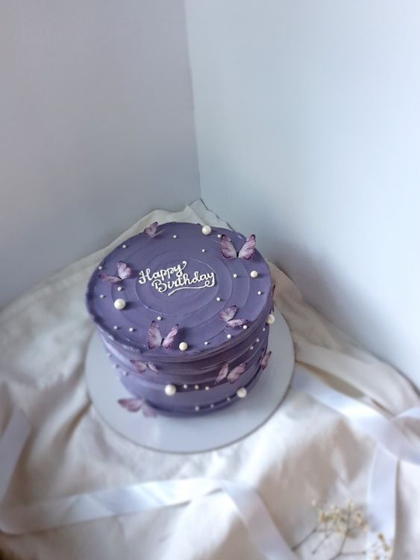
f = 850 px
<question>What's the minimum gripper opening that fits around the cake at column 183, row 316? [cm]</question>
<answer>18.5 cm</answer>
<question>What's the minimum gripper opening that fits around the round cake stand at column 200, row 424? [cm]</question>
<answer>20.7 cm</answer>
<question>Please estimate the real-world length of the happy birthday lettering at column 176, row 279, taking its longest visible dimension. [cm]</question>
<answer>8.0 cm</answer>
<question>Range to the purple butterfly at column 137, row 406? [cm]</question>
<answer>93.0 cm</answer>
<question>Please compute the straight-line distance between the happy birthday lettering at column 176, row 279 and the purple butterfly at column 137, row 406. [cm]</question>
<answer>14.8 cm</answer>
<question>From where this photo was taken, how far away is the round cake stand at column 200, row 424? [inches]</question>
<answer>36.6 in</answer>
